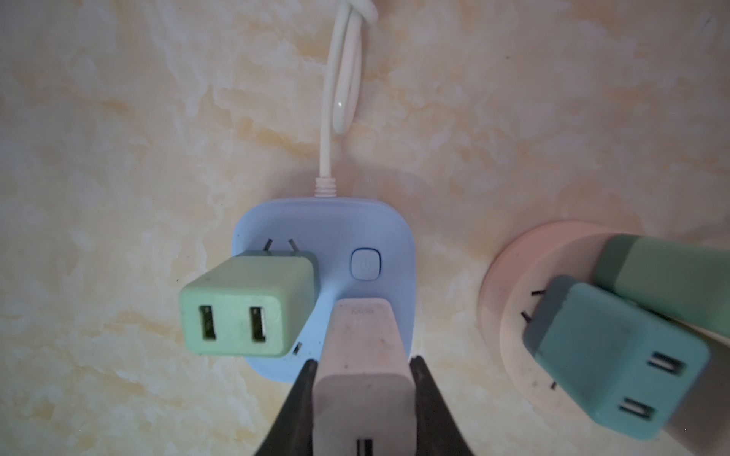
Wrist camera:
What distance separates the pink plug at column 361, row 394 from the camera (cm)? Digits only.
7
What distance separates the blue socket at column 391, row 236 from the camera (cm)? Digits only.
13
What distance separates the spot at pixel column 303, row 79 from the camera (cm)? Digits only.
15
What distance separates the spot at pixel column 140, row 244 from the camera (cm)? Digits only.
17
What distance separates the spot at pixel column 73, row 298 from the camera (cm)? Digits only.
17
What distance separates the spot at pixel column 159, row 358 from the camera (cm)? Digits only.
18
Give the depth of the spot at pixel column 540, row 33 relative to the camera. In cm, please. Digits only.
14
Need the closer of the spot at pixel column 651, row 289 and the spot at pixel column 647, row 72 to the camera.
spot at pixel column 651, row 289
